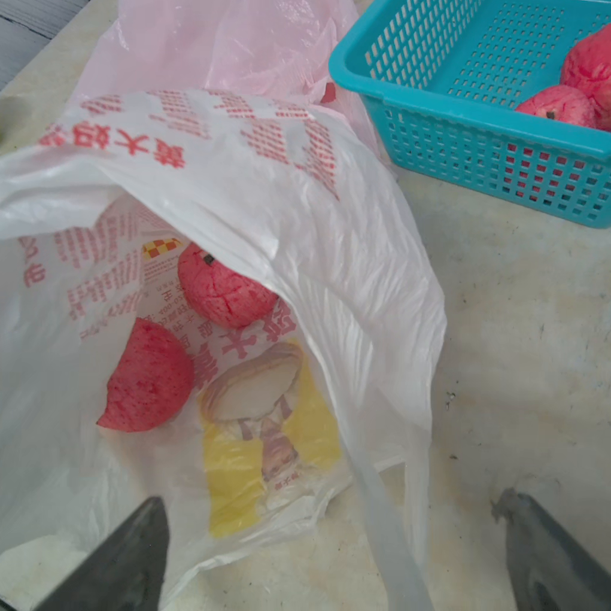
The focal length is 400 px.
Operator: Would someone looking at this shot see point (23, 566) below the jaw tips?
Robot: yes
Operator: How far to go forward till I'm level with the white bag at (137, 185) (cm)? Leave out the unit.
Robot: 4.8
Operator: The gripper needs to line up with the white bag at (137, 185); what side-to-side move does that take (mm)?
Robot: left by 58
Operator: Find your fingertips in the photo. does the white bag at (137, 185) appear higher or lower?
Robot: higher
